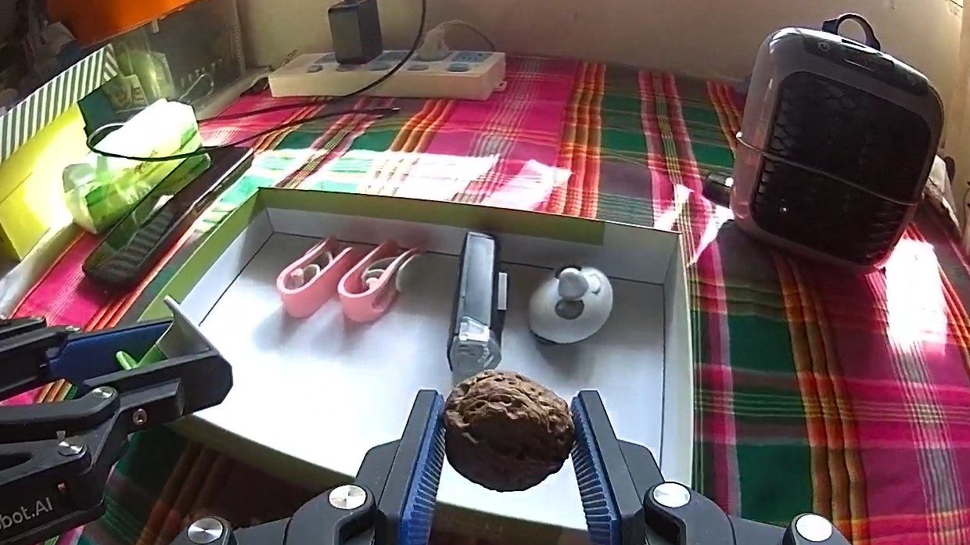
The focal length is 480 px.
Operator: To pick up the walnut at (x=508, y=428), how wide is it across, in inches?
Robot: 1.1 in.
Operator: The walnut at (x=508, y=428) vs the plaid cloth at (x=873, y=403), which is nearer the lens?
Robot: The walnut.
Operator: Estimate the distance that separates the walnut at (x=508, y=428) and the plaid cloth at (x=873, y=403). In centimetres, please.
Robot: 20.3 cm.
